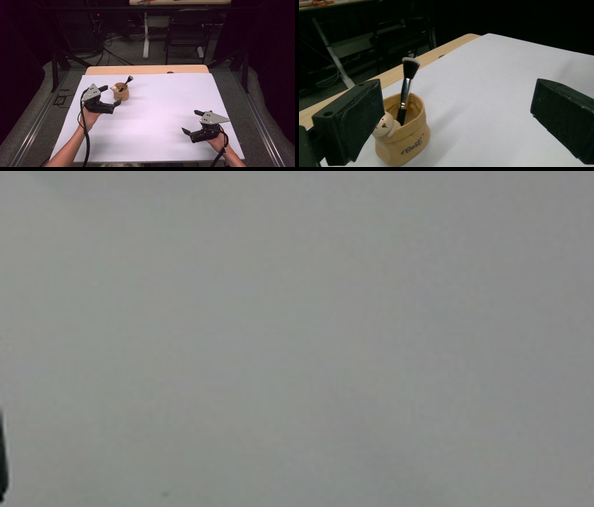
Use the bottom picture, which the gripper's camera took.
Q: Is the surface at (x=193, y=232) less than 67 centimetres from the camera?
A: yes
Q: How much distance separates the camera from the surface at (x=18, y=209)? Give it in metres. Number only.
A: 0.279
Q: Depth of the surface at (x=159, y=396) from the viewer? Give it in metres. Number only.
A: 0.216
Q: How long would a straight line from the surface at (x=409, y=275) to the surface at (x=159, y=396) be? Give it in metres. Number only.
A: 0.129
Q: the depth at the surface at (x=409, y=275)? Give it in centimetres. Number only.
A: 28.4
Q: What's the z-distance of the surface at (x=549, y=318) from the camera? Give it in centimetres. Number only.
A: 27.5
